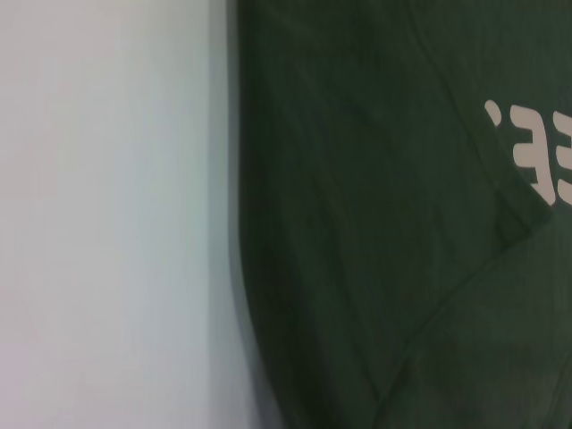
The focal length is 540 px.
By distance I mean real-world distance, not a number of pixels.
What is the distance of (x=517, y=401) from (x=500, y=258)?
2.58 inches

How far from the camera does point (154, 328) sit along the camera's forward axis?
6.54 inches

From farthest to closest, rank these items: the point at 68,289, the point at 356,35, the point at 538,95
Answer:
1. the point at 538,95
2. the point at 356,35
3. the point at 68,289

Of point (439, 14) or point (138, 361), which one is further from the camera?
point (439, 14)

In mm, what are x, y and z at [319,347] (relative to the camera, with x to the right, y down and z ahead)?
(14, 47, 195)

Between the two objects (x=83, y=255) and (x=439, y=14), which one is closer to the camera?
(x=83, y=255)

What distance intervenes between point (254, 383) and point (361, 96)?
12.1 centimetres

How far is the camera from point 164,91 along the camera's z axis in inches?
7.04

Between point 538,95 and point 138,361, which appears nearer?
point 138,361

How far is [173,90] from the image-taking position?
0.593 ft

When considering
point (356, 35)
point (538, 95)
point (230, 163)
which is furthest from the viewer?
point (538, 95)

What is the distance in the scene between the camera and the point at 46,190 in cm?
15.5

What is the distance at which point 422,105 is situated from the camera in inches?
9.62

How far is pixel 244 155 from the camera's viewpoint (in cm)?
19.3

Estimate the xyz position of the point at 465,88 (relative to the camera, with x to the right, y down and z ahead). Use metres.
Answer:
(0.090, -0.062, 0.266)

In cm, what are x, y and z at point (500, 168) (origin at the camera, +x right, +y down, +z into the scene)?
(10.8, -2.4, 27.0)

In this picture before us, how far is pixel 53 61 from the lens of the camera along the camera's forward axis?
16.1cm

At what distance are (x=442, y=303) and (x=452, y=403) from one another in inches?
1.62

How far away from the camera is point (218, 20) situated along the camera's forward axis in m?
0.19

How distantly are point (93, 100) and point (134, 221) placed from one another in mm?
38

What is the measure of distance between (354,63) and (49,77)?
0.389 feet

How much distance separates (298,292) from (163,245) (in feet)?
0.17

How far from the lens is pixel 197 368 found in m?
0.17
